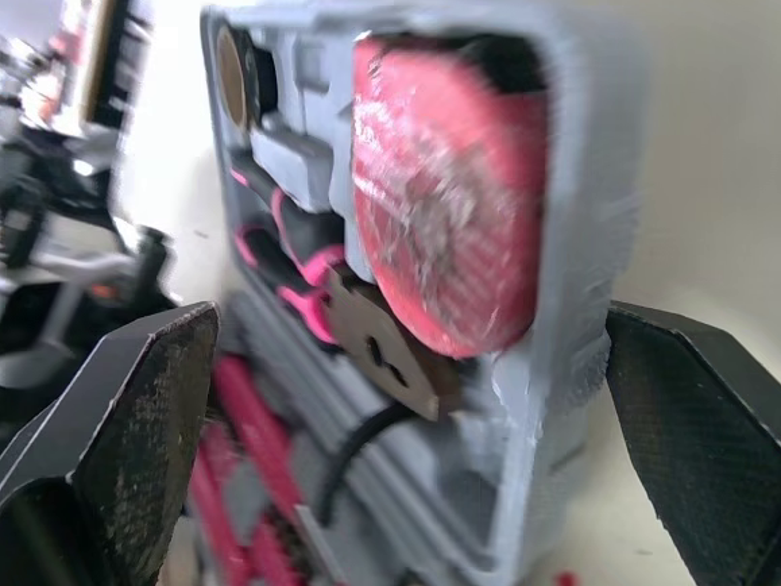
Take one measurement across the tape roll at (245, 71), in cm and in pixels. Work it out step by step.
Real size ≈ 3.0 cm
Opposite edges: (240, 30), (253, 123)
Size in pixels = √((253 − 240)² + (123 − 30)²) = 94 px
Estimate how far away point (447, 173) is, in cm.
8.3
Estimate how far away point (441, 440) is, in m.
0.133
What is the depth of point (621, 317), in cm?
8.6
